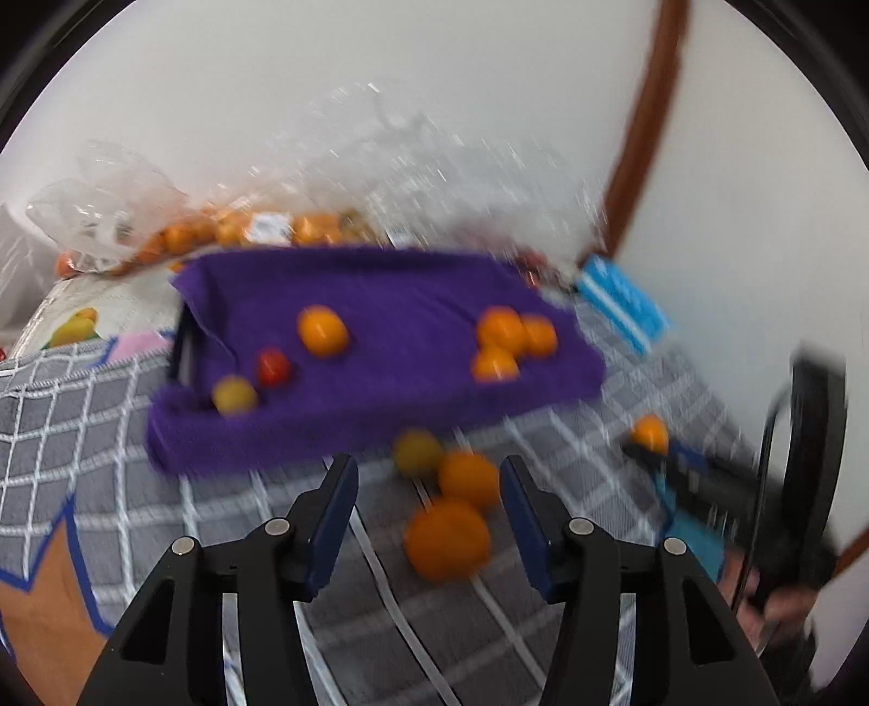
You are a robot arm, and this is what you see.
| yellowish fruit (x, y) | (417, 452) |
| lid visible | No |
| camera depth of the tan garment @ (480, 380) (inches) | Not visible |
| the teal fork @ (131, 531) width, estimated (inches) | Not in view |
